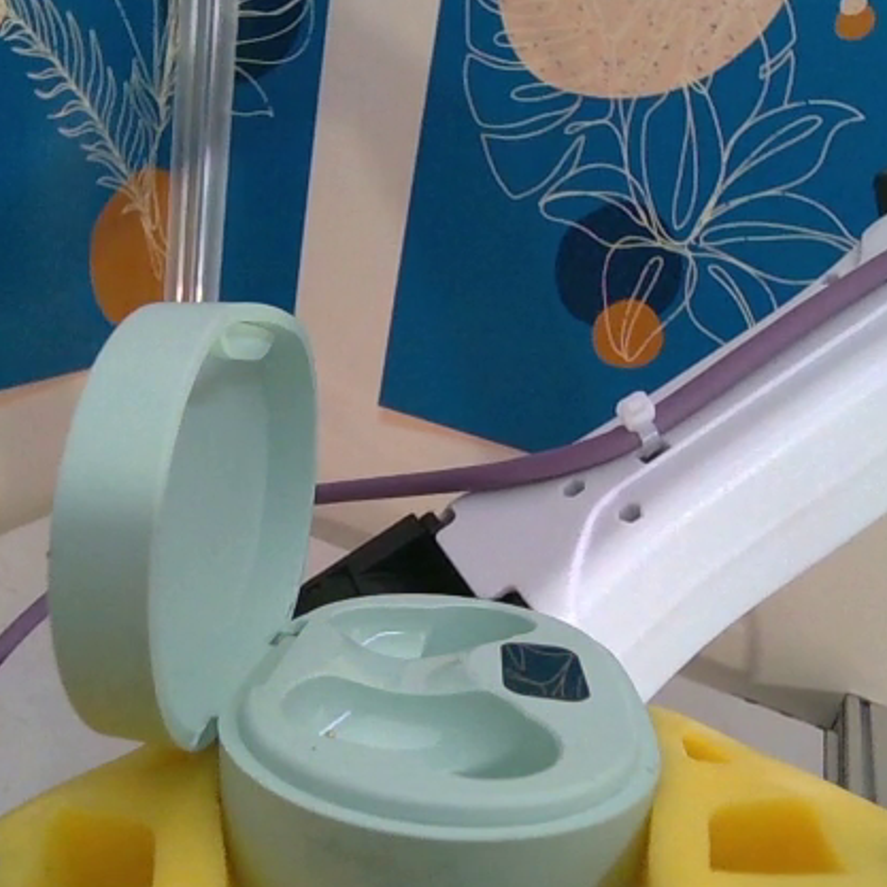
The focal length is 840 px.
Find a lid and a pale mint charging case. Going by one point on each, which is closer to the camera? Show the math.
Lid: pixel (183, 498), depth ≈ 8.6 cm
Pale mint charging case: pixel (373, 834), depth ≈ 6.3 cm
Depths: 6.3 < 8.6
Answer: pale mint charging case
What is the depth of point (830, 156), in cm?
63.5
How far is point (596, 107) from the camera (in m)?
0.697
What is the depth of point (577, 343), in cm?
75.4
